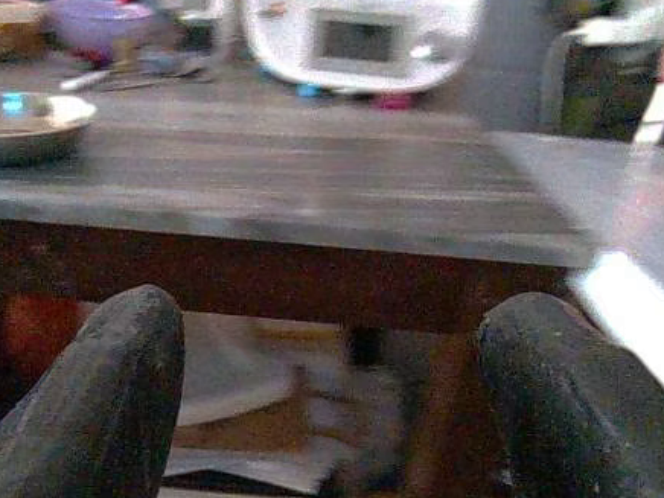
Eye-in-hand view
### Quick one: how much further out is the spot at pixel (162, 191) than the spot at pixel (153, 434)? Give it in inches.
Around 13.1 inches

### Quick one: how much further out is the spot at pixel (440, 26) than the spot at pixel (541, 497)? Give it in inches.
Around 25.7 inches

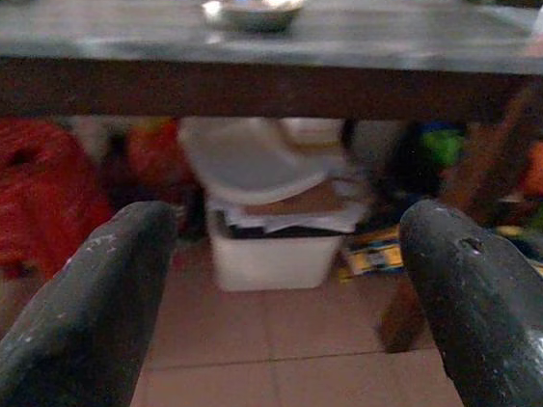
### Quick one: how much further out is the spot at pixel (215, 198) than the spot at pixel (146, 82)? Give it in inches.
Around 19.8 inches

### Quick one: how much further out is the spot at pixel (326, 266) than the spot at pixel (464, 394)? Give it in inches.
Around 35.6 inches

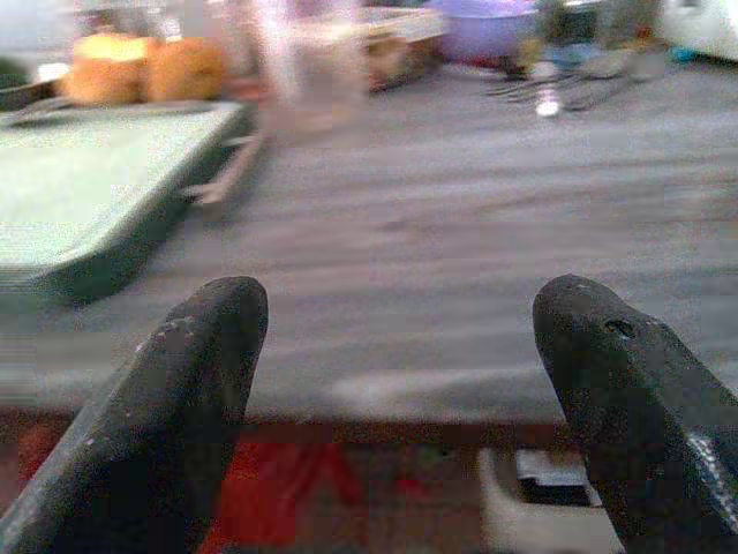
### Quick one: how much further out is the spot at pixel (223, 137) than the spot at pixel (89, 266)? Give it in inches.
Around 5.4 inches

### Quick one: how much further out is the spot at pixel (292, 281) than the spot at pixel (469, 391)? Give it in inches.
Around 2.2 inches

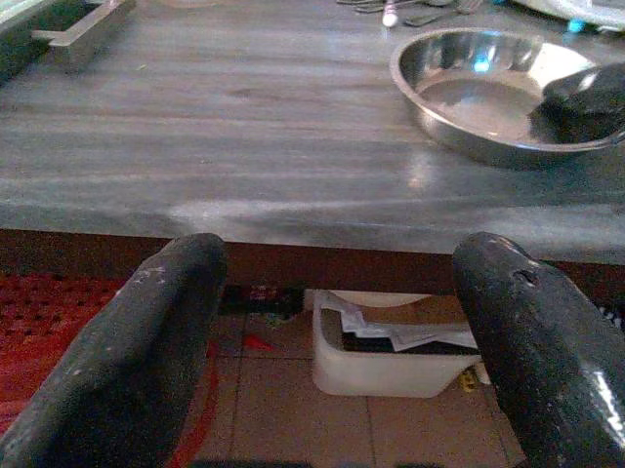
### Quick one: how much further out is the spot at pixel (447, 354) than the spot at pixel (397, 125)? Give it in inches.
Around 19.1 inches

